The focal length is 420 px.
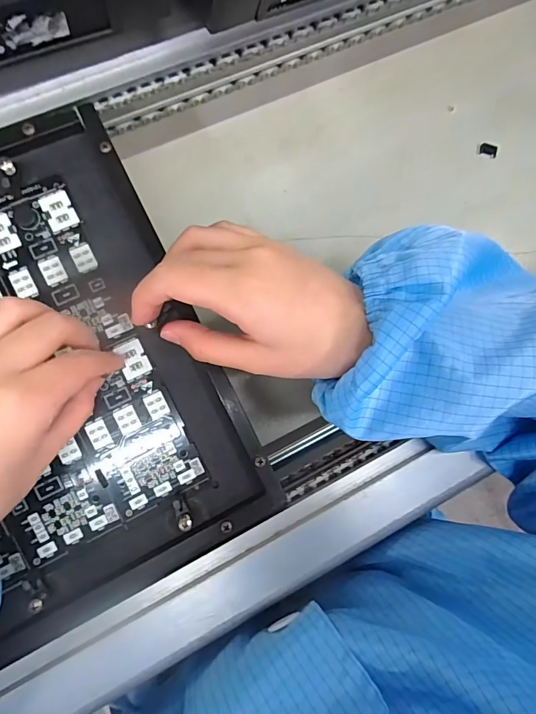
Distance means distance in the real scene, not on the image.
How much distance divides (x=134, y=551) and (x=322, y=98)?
1.336 feet

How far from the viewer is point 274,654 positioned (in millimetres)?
209

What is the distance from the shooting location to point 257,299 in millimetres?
187

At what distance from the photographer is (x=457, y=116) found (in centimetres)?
41.4

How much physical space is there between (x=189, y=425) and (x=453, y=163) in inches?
14.35

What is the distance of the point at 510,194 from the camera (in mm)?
430

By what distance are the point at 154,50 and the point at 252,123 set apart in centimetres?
14.1

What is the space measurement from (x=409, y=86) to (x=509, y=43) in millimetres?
114

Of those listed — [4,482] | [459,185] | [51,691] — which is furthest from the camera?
[459,185]

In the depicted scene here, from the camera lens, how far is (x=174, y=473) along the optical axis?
256mm

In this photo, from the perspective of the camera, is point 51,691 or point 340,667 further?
point 51,691

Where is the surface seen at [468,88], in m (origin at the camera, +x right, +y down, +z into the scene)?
(0.199, -0.266, 0.416)

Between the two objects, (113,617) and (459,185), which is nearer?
(113,617)

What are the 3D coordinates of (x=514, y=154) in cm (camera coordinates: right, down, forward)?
(24.6, -20.2, 41.8)

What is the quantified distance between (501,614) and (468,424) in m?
0.113

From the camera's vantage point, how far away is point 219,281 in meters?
0.185

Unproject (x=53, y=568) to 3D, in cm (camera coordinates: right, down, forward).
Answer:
(-12.4, 12.3, 24.3)

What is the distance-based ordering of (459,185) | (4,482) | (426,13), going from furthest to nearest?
(459,185) → (426,13) → (4,482)

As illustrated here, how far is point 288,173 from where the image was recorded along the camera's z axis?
38.8 centimetres

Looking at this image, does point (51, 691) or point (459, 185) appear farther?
point (459, 185)

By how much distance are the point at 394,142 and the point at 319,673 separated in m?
0.426

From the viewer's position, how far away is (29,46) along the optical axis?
0.212m

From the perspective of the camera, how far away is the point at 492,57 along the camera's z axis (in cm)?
41.8
